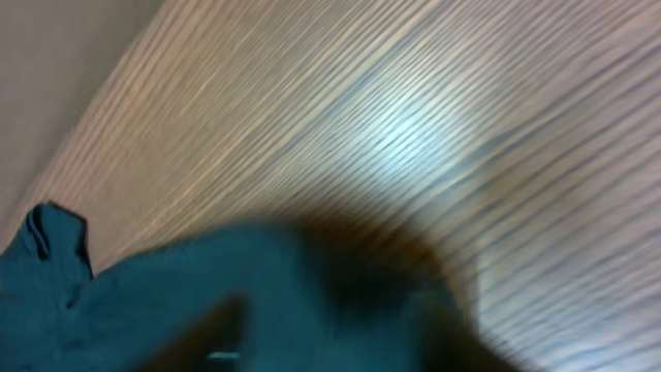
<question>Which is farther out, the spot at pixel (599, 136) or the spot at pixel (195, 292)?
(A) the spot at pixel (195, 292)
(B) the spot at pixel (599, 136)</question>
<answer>A</answer>
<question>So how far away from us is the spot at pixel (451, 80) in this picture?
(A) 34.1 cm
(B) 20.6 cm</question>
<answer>B</answer>
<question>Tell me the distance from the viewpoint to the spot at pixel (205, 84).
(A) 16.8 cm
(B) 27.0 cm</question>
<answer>B</answer>
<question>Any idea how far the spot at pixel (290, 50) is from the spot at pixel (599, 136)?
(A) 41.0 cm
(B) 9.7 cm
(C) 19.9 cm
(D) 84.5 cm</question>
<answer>C</answer>
